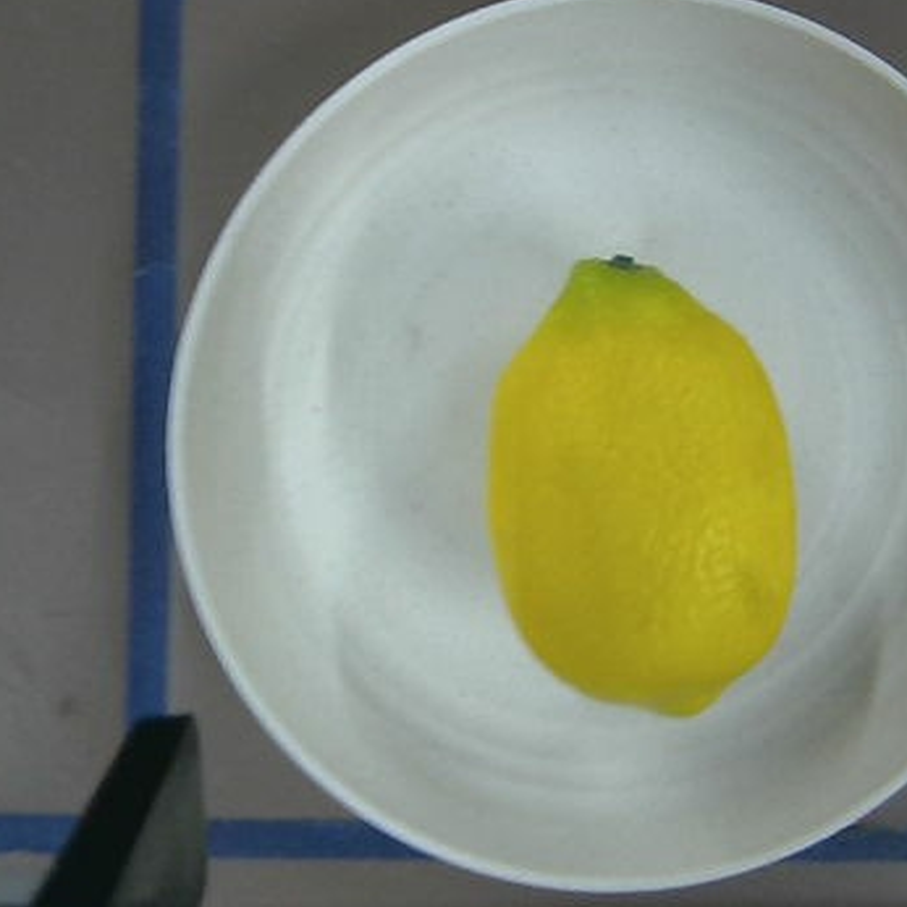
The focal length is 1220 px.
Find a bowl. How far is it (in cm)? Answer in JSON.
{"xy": [693, 129], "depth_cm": 28.0}
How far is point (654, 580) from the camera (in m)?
0.224
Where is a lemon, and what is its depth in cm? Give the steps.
Location: (640, 481)
Opposite edges: (642, 266), (642, 706)
Apparent span = 706 - 266 = 440 px
Actual span: about 8.6 cm
Depth = focal length * actual span / apparent span = 1220 * 8.6 / 440 = 23.8 cm
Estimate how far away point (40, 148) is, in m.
0.280
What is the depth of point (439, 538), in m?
0.284
